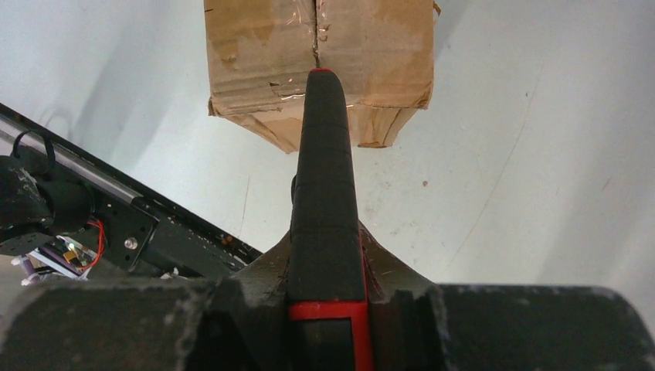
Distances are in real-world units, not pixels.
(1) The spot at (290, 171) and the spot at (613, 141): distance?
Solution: Around 37.9 cm.
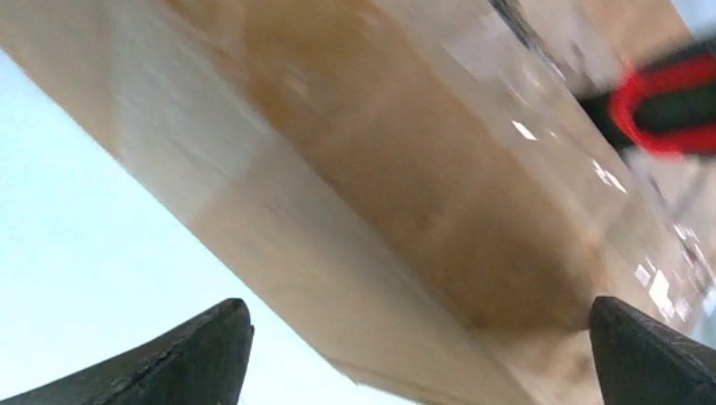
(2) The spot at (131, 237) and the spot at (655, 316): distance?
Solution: Around 24.8 cm.
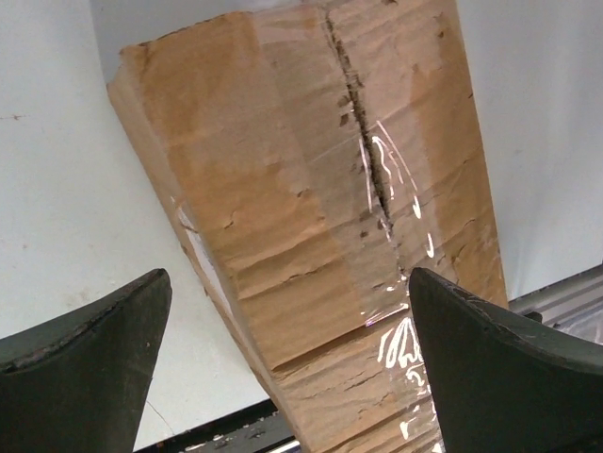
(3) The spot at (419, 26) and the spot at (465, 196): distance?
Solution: Around 7.6 cm.
